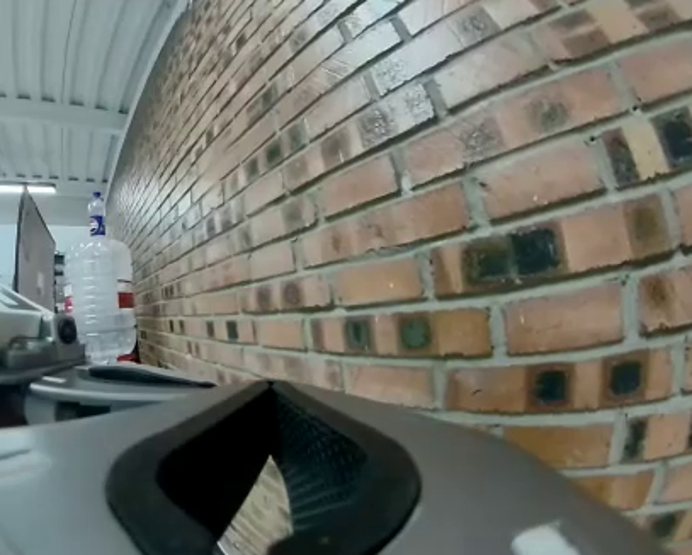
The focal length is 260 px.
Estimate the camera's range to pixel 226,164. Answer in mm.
478 millimetres
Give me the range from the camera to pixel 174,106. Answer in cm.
68 centimetres
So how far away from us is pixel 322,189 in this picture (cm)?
34 centimetres
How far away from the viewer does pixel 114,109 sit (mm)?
1449 millimetres
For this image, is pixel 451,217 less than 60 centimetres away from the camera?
yes
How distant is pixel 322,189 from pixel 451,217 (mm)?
171 millimetres
